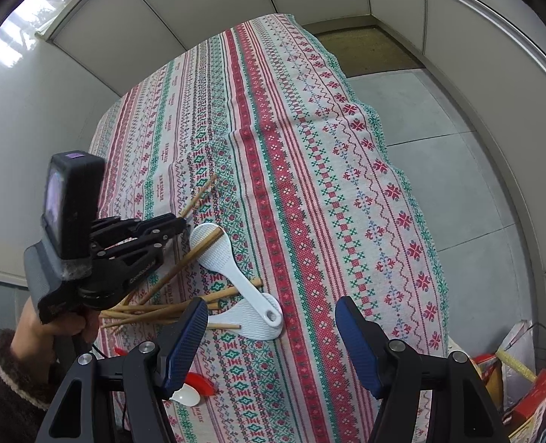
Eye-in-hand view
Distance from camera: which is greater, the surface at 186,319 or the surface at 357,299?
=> surface at 357,299
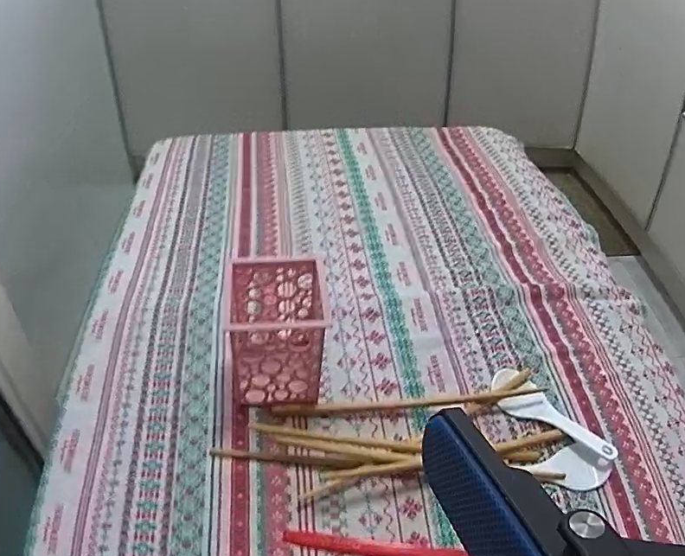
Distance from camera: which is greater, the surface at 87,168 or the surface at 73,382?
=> surface at 87,168
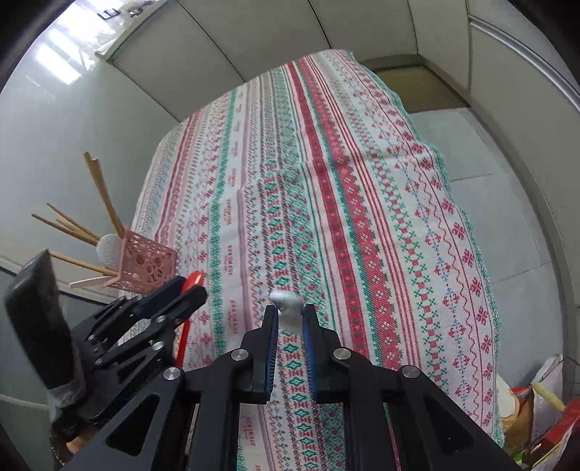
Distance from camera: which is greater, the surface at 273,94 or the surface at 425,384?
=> surface at 273,94
